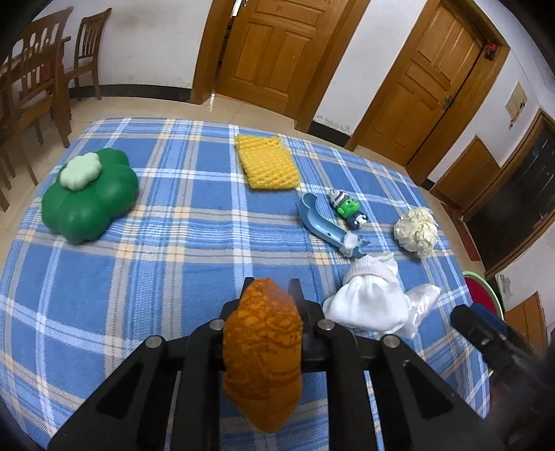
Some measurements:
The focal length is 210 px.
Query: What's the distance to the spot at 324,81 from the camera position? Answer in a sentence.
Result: The camera sees the spot at 324,81 at a depth of 1223 millimeters.
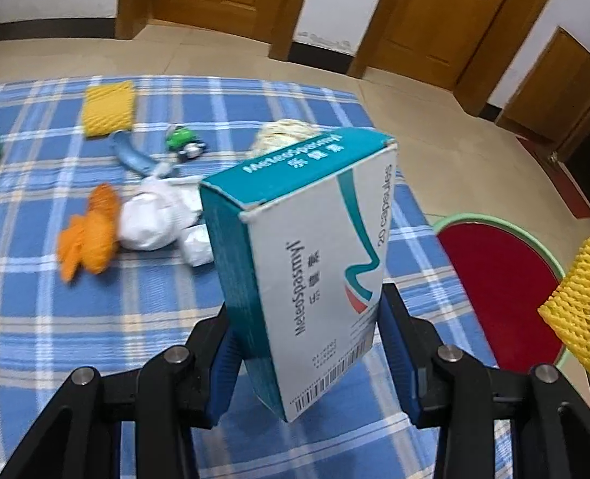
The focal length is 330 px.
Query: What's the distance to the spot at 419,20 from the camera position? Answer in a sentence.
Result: The camera sees the spot at 419,20 at a depth of 1578 millimeters.
